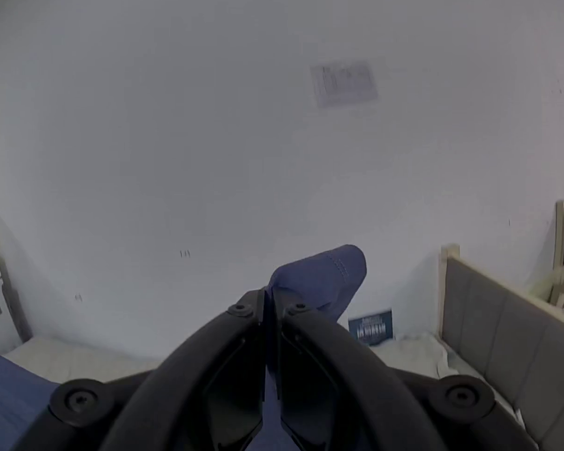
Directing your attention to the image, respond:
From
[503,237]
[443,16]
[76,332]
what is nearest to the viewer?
[443,16]

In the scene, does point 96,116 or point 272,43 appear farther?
point 96,116

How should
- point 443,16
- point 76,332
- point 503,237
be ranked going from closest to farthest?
point 443,16 < point 503,237 < point 76,332

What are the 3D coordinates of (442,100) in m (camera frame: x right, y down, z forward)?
(0.636, -0.455, 0.825)

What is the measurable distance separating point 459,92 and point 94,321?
1911 mm

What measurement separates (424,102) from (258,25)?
0.697m

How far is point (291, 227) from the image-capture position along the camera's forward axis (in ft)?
3.045

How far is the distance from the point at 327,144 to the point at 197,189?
1.603 feet

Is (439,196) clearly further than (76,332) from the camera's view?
No

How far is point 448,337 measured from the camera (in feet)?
2.549

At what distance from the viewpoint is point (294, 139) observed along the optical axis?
2.855 ft

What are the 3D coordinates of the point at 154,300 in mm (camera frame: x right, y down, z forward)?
(-514, 326, 993)

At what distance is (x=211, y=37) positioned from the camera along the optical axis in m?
0.793

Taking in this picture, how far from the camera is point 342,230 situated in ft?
3.043

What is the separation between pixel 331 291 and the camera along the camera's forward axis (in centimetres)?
12.3

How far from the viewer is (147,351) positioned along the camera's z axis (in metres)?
1.041

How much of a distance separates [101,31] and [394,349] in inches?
70.77

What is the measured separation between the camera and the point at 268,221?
926 millimetres

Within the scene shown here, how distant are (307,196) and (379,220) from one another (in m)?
0.279

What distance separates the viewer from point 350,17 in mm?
767

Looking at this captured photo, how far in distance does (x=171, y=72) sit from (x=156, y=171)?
38.7 centimetres

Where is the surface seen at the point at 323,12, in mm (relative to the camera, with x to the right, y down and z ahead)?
(166, -793, 765)

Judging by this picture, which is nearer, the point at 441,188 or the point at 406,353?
the point at 406,353
